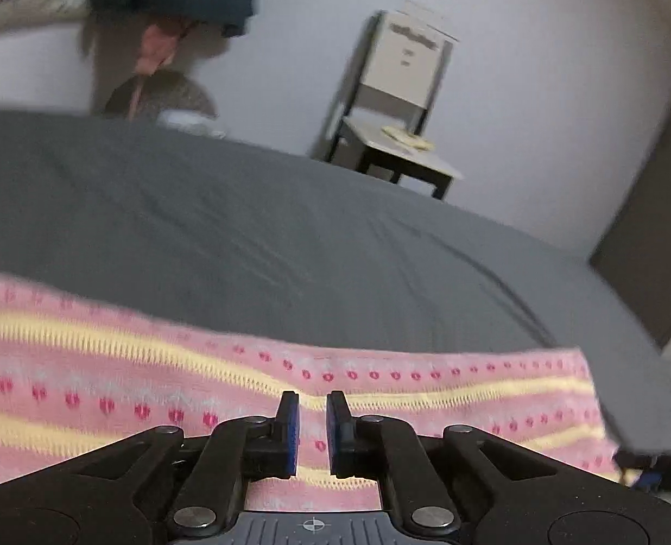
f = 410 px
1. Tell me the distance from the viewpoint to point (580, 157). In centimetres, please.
about 209.4 centimetres
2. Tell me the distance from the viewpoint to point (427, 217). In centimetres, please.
about 64.7 centimetres
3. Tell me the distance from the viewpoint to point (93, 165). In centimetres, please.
about 40.3 centimetres
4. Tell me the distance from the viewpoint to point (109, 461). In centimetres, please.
about 7.1 centimetres
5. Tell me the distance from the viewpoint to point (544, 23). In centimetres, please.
about 158.0 centimetres
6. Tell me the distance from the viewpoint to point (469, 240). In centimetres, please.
about 64.2 centimetres
